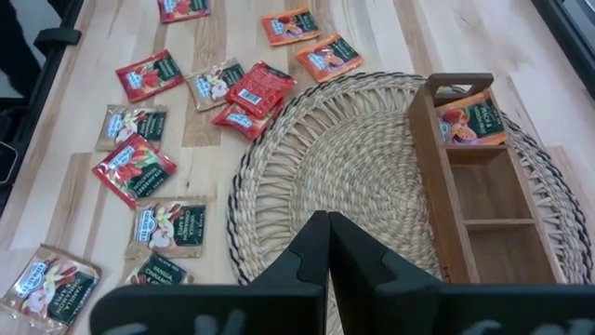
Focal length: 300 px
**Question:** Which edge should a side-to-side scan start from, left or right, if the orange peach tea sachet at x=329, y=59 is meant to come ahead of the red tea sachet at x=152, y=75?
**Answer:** right

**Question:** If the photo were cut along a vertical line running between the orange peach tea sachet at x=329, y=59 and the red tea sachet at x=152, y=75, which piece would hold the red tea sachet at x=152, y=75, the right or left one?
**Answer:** left

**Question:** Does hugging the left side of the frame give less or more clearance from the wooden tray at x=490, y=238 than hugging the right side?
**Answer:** more

